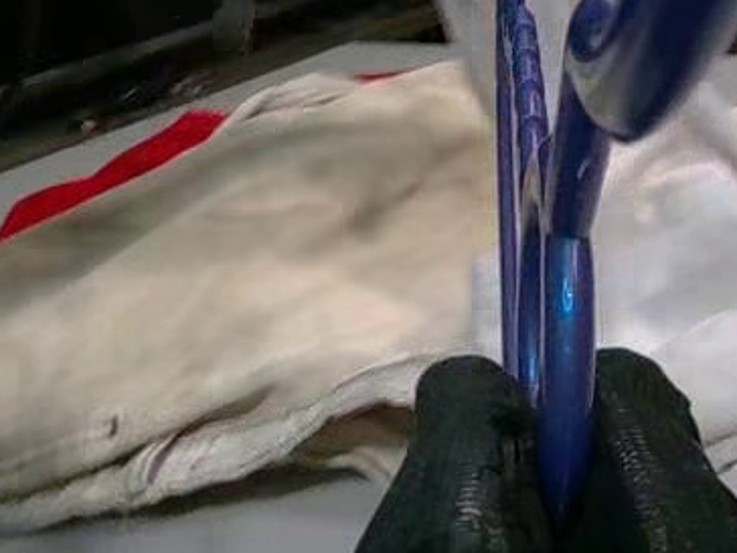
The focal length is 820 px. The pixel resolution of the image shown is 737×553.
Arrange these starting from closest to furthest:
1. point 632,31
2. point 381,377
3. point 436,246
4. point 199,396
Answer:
point 632,31 → point 381,377 → point 199,396 → point 436,246

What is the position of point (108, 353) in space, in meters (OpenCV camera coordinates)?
(-0.115, 0.035, 0.382)

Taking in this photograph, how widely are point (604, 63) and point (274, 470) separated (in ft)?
1.018

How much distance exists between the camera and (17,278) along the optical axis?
1.487 feet

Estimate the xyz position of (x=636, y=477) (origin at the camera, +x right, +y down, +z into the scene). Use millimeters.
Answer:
(22, 17, 65)

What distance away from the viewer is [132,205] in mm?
476

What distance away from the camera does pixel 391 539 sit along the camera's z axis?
65 millimetres

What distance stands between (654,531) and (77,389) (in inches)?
13.54

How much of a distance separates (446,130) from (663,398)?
0.412 meters

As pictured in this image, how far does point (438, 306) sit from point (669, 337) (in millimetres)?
106

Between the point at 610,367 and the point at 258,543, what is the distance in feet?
0.849

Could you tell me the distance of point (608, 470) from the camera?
0.068 metres

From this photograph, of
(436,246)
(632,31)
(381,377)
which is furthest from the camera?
(436,246)

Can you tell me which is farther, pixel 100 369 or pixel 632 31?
pixel 100 369

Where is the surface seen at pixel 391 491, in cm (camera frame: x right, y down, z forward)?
(0.2, 1.9, 7.1)

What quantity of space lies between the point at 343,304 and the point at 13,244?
0.200m

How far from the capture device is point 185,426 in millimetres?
349

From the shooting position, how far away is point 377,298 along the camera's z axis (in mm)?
377

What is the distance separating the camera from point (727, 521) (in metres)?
0.062

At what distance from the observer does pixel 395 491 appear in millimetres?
70

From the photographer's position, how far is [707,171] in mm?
313

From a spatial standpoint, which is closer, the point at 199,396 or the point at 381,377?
the point at 381,377

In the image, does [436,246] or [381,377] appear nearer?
[381,377]
